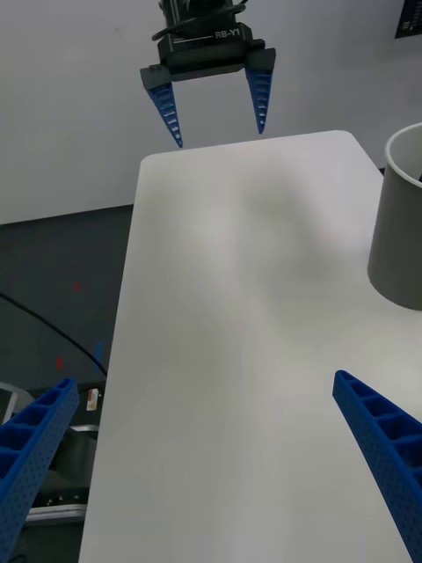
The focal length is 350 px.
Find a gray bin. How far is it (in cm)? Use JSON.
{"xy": [400, 219], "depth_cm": 46.8}
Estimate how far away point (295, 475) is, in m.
0.421
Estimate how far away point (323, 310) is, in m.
0.581
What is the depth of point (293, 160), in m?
0.906
